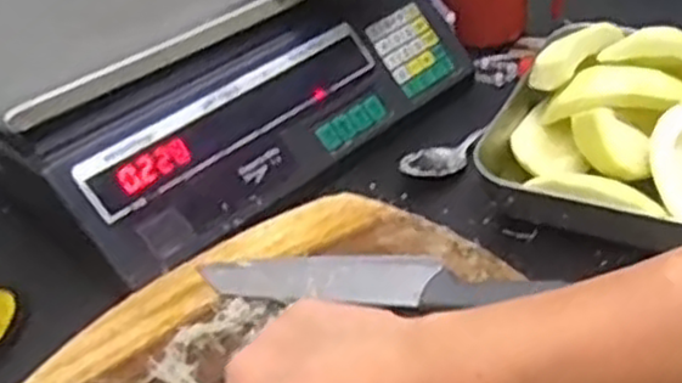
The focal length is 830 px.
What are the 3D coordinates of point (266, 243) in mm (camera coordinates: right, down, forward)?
(-48, 35, 575)

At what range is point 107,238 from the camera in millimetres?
566

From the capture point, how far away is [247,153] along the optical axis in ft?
2.019

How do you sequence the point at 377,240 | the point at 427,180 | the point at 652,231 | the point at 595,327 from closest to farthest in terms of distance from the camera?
the point at 595,327 → the point at 652,231 → the point at 377,240 → the point at 427,180

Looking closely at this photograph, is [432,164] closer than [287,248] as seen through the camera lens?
No

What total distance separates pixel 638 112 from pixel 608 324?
1.001 ft

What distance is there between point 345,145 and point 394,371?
33.4 cm

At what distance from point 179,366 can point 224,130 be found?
0.184 metres

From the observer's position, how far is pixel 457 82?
0.721m

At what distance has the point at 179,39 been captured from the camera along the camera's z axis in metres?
0.628

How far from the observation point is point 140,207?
1.893ft

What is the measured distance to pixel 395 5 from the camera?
69.9 cm

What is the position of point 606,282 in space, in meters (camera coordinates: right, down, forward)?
(0.108, 0.037, 0.328)

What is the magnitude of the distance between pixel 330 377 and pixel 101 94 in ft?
1.058

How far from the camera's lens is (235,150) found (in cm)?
61.4

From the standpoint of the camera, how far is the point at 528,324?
1.092ft

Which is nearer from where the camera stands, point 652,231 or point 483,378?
point 483,378

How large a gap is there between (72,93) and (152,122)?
5.1 centimetres

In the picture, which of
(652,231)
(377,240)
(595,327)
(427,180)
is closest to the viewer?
(595,327)

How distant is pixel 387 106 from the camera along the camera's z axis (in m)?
0.673

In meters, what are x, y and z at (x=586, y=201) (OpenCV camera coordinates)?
(0.157, 0.006, 0.518)

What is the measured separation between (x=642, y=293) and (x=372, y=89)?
1.260ft

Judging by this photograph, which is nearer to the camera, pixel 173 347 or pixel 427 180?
pixel 173 347
